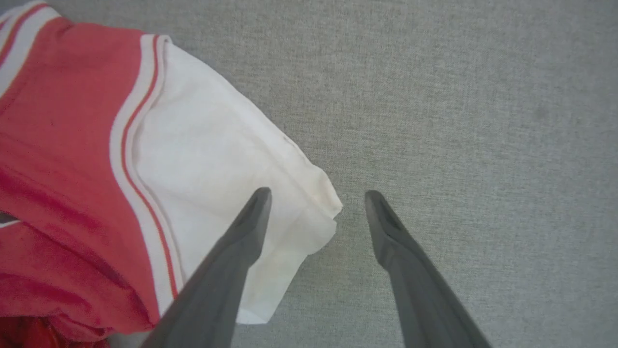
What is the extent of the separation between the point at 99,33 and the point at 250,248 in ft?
0.471

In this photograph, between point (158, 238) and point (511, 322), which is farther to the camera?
point (511, 322)

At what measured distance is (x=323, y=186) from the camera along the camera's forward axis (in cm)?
13.4

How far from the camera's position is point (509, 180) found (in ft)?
0.466

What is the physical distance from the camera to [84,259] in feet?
0.413

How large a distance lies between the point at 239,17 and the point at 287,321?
0.178m

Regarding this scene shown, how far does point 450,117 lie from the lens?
0.450 ft

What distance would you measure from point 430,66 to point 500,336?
18.0cm

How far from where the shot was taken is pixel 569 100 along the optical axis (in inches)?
5.61

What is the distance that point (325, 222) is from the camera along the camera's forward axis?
13.5cm

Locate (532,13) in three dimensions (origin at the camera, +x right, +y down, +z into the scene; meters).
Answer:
(0.137, -0.099, 0.139)

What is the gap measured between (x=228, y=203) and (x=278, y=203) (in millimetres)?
27

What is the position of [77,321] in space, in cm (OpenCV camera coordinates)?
(-12.6, 8.1, 12.2)

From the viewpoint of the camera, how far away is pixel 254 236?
8.2cm

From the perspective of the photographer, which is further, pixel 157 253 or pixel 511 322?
pixel 511 322

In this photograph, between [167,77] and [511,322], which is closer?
[167,77]

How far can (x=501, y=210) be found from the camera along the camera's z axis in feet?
0.469

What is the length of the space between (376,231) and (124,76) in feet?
0.480

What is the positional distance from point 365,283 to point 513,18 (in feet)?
0.601

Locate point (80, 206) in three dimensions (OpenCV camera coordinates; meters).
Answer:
(-0.122, 0.018, 0.123)

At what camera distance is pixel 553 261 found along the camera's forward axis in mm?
149
